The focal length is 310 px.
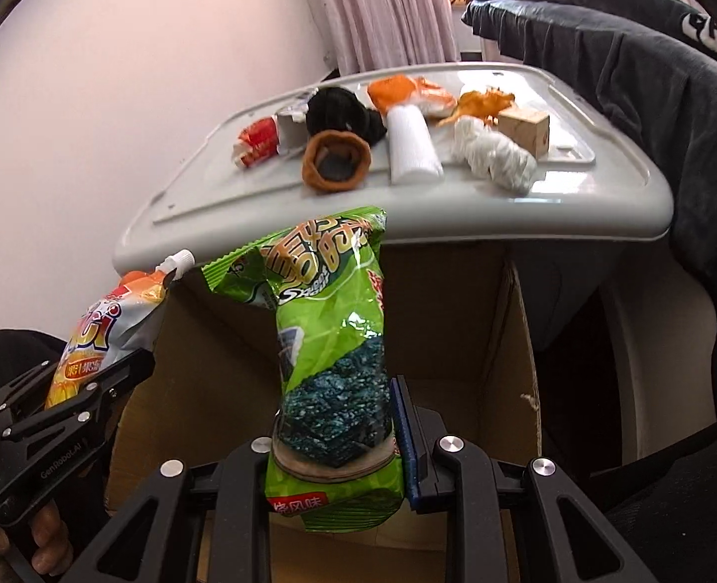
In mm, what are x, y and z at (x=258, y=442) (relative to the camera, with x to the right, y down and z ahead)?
(-29, 43, 77)

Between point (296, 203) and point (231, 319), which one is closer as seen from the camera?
point (296, 203)

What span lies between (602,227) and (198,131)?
1028 mm

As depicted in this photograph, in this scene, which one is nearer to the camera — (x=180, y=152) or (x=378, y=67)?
(x=180, y=152)

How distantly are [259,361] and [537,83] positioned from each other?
636 mm

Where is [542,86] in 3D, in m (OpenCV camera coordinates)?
(0.276, -0.319, 0.323)

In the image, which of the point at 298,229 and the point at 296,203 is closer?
the point at 298,229

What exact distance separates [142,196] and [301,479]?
0.84 meters

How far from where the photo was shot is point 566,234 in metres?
0.17

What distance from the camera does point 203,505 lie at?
0.190 ft

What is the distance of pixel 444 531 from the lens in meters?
0.32

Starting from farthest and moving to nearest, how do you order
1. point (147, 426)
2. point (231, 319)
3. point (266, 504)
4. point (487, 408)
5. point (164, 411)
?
point (231, 319)
point (487, 408)
point (164, 411)
point (147, 426)
point (266, 504)

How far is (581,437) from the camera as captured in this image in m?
0.34

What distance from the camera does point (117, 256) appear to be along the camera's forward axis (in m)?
0.30

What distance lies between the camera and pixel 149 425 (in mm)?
253

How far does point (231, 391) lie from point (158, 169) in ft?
2.16

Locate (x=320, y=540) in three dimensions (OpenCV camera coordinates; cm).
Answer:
(-5.8, 36.9, 34.3)

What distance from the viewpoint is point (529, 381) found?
0.535ft

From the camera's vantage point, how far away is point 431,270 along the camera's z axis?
0.25m

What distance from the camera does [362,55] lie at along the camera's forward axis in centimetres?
157.3

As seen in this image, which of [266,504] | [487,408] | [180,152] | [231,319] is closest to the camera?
[266,504]

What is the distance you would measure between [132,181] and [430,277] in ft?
2.49

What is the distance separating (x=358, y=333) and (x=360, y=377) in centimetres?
1.2
